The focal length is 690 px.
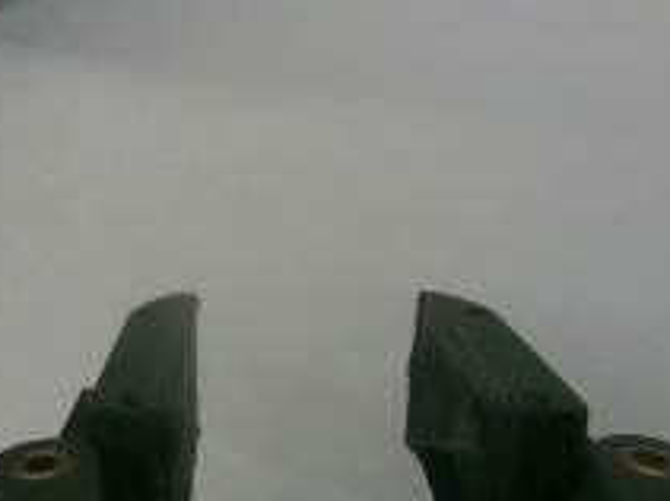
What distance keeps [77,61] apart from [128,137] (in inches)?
2.57

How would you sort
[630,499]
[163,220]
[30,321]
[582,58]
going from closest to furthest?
[630,499] → [30,321] → [163,220] → [582,58]

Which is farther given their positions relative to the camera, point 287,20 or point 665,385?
point 287,20

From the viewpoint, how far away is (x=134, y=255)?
0.195 meters

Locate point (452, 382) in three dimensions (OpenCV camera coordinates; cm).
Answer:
(1.5, 1.7, 8.9)

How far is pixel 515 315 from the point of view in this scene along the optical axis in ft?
0.556

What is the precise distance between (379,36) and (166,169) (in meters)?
0.095

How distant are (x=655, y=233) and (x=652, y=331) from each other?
3.1 centimetres

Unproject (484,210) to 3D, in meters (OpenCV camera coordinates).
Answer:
(0.039, -0.010, 0.194)

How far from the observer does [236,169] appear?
21.7cm

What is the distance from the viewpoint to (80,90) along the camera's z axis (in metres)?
0.261

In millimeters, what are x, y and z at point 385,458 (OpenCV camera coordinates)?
(10, 44, 146)

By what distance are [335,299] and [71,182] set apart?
10.4 cm

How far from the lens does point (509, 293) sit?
0.572ft

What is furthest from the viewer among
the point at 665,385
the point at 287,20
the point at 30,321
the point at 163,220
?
the point at 287,20

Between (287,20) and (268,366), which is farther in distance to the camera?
(287,20)

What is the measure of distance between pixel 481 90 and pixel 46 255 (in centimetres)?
14.6

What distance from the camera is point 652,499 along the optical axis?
6.6 centimetres

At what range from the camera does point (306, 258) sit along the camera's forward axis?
0.188 metres

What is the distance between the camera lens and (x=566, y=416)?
0.243ft

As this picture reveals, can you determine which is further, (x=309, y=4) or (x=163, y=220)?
(x=309, y=4)

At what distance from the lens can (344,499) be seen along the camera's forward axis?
140 millimetres

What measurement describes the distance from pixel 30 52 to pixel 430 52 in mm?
167
